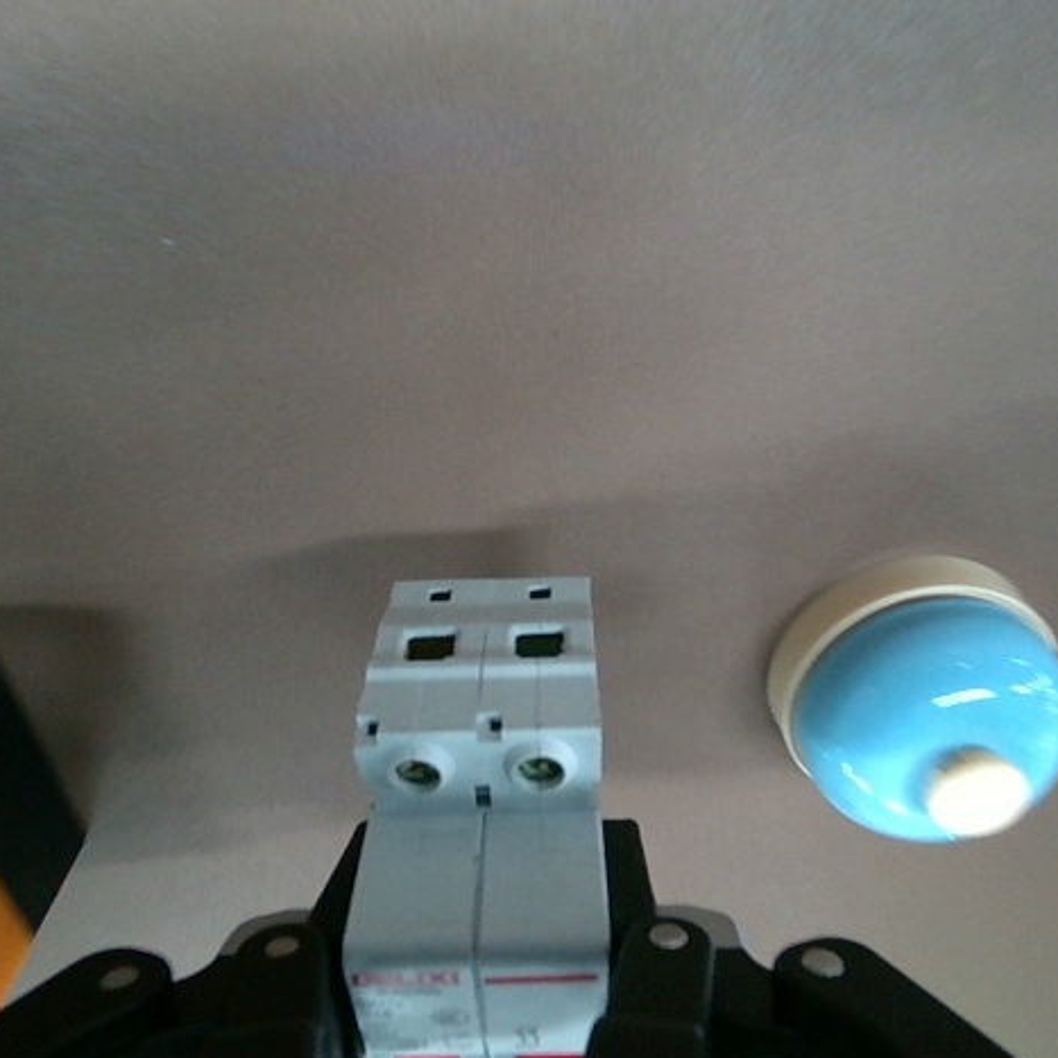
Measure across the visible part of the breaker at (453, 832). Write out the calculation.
Actual span: about 3.4 cm
Endpoints: (368, 832), (599, 832)
Span in the image = 599 - 368 = 231 px
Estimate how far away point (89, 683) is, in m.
0.20
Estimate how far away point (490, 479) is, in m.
0.18
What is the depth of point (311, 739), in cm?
21.5
